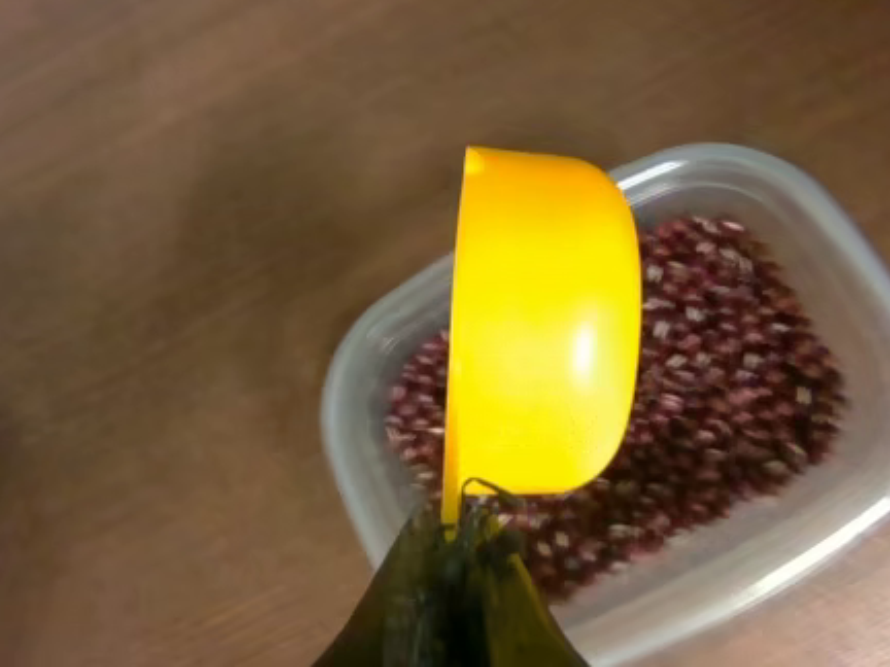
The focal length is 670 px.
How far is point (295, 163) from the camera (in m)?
0.291
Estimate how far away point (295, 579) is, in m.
0.252
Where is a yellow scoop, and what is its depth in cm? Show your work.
Pixel: (544, 276)
Edge pixels: (452, 335), (637, 344)
Span in pixels = √((637 - 452)² + (344 - 335)²) = 185 px
Real span ≈ 3.1 cm
Depth = focal length · real span / span in pixels = 670 · 3.1 / 185 = 11.2 cm
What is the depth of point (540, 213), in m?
0.111
